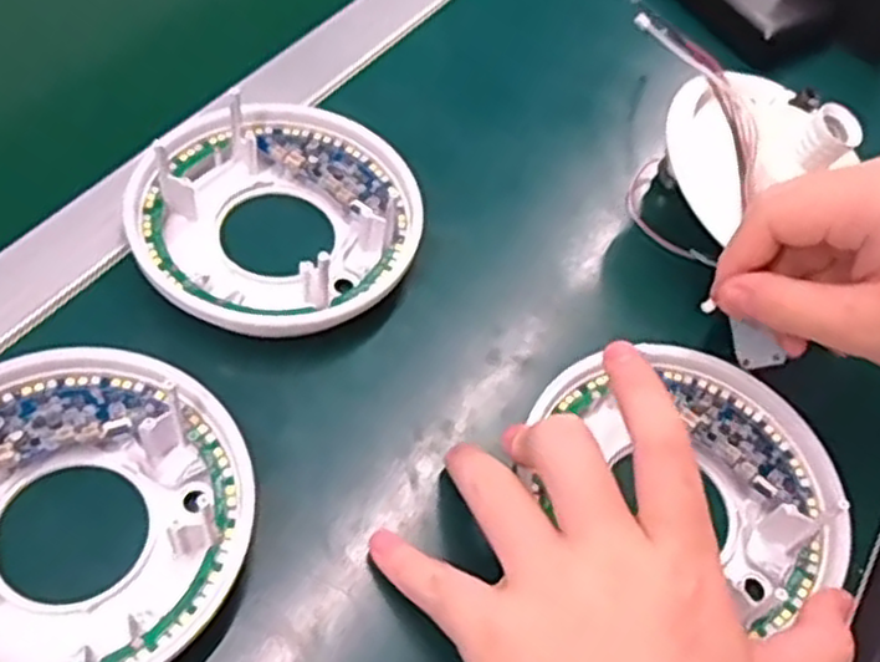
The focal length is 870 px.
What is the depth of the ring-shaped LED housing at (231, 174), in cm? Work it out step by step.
Edge pixels: (122, 215), (423, 215)
Real size ≈ 14.1 cm
Apparent size = 423 - 122 = 301 px
Depth = focal length · real size / apparent size = 870 · 14.1 / 301 = 40.8 cm
